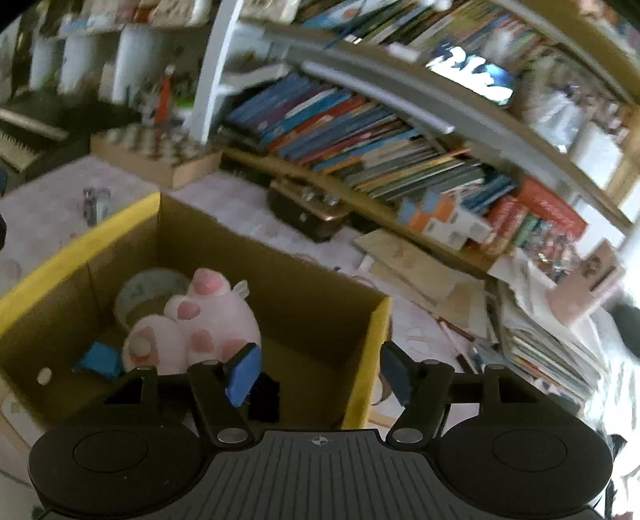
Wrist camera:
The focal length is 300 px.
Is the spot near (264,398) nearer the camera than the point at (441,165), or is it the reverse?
The spot near (264,398).
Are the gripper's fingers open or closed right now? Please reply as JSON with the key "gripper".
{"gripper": "open"}
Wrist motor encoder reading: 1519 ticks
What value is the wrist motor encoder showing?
The wrist motor encoder reads 1519 ticks.
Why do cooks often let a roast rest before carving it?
Resting lets the juices settle back through the meat, so less runs out when it is cut.
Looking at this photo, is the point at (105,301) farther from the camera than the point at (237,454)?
Yes.
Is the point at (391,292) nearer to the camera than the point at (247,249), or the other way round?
The point at (247,249).
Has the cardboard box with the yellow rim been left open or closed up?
It is open at the top, so you can see what's inside.
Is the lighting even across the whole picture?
No, the right side is very bright and washed out in places, while the box interior is dimmer.
